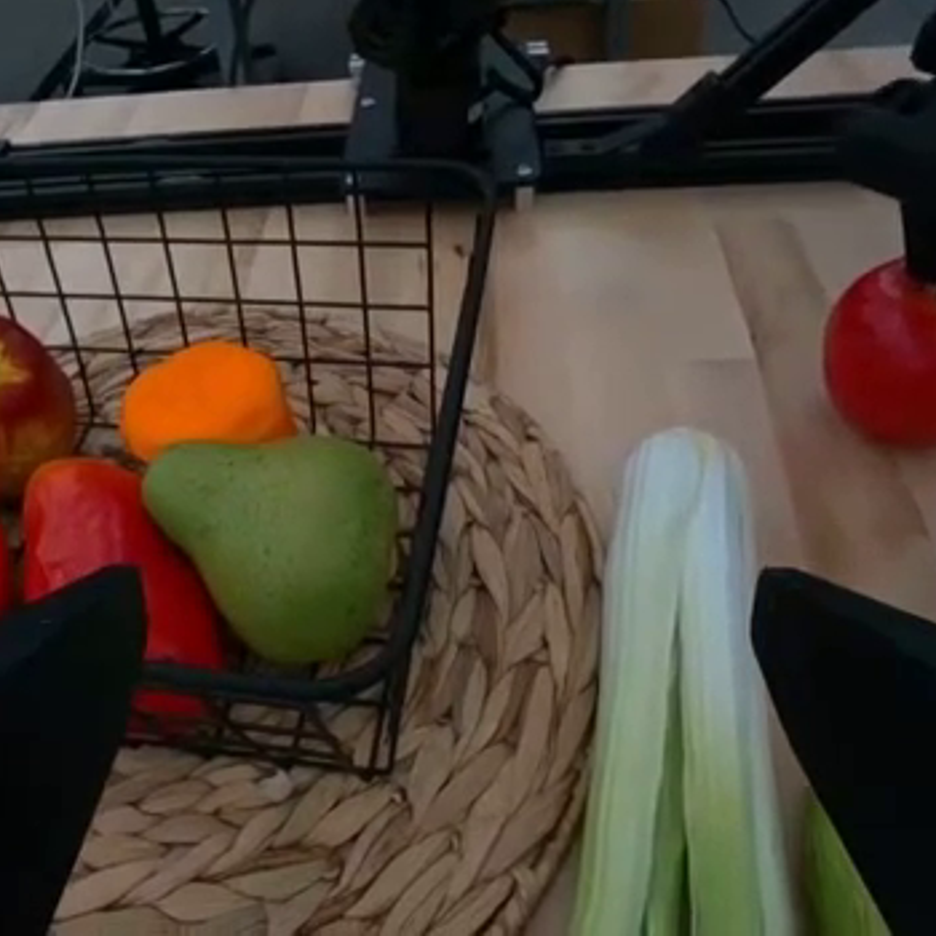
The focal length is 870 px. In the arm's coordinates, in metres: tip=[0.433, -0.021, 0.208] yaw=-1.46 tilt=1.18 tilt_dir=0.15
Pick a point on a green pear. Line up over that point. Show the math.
Green pear: pixel (290, 533)
Where the gripper would land: below the picture
Error right in the picture ~ -0.054 m
Error up in the picture ~ 0.127 m
Picture right, in the arm's axes = (cos(yaw), sin(yaw)) = (cos(-1.46), sin(-1.46)) = (0.111, -0.994)
Picture up, in the arm's axes = (-sin(yaw), cos(yaw)) = (0.994, 0.111)
Move = error right * picture right + error up * picture up = -0.054 * (0.111, -0.994) + 0.127 * (0.994, 0.111) = (0.120, 0.068) m
New position = tip + move = (0.433, -0.021) + (0.120, 0.068) = (0.553, 0.047) m
Distance to move = sqrt(0.120**2 + 0.068**2) = 0.138 m
Lined up to begin with (within 0.02 m)? 0.138 >= 0.02, so no
